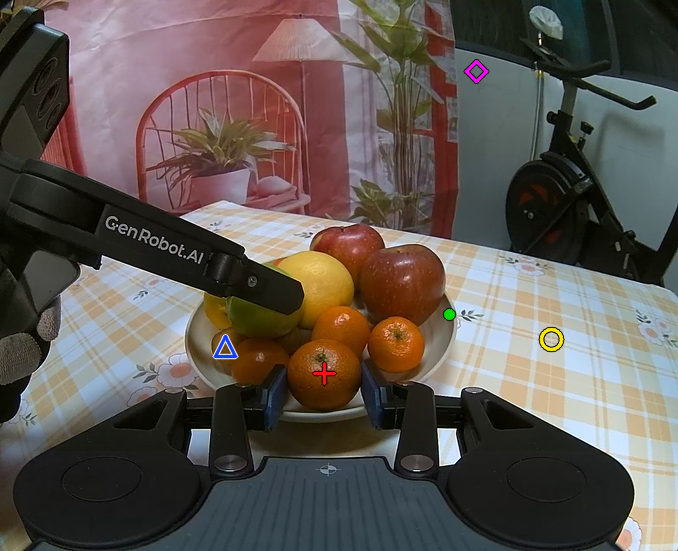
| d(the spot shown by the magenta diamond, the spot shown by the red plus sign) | 59.7 inches |
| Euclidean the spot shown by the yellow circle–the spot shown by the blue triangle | 9.8 inches |
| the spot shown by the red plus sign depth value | 5.2 inches |
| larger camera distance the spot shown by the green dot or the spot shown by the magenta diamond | the spot shown by the magenta diamond |
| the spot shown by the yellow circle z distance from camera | 8.2 inches |
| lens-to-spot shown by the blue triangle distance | 7.8 inches |
